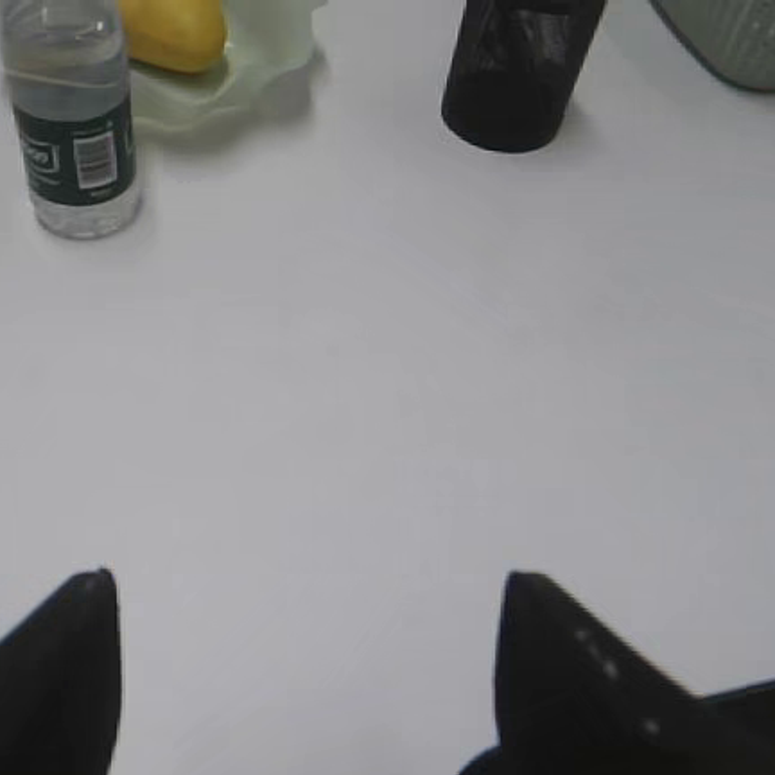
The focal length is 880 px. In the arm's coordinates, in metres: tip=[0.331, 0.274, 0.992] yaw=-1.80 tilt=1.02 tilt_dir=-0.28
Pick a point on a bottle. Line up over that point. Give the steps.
Bottle: pixel (61, 45)
Spot straight below the gripper: below the image
Offset right in the image: about -0.095 m
Offset up in the image: about 0.313 m
Image right, in the arm's axes = (cos(yaw), sin(yaw)) = (cos(-1.80), sin(-1.80)) = (-0.227, -0.974)
Image up, in the arm's axes = (-sin(yaw), cos(yaw)) = (0.974, -0.227)
Move = offset right * image right + offset up * image up = -0.095 * (-0.227, -0.974) + 0.313 * (0.974, -0.227) = (0.326, 0.021) m
Target = tip + move = (0.331, 0.274) + (0.326, 0.021) = (0.657, 0.295) m
Length of the move = sqrt(0.326^2 + 0.021^2) = 0.327 m
Lined up to begin with (within 0.02 m)? 0.327 >= 0.02, so no
